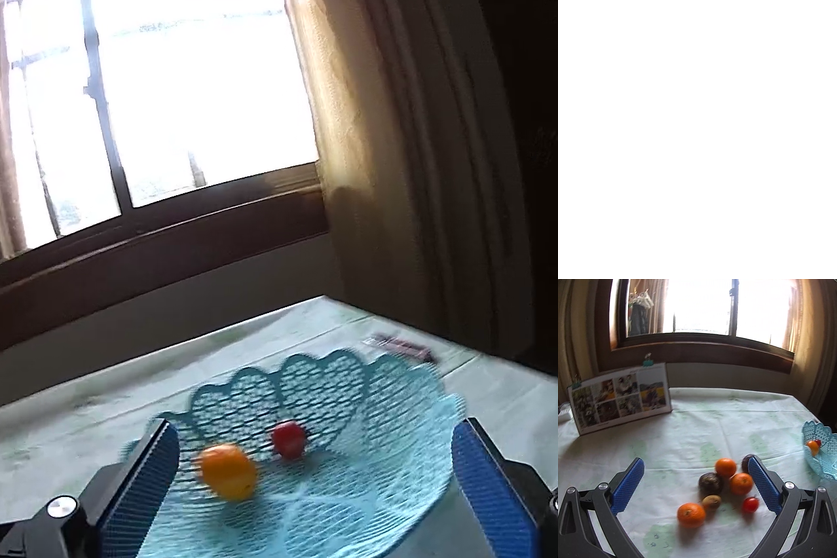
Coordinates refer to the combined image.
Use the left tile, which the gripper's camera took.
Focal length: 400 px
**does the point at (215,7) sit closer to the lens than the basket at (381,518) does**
no

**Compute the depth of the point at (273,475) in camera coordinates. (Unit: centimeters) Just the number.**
26

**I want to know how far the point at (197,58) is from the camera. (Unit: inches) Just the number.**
35

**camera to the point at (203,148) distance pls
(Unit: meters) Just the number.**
0.94

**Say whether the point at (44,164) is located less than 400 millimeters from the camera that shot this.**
no

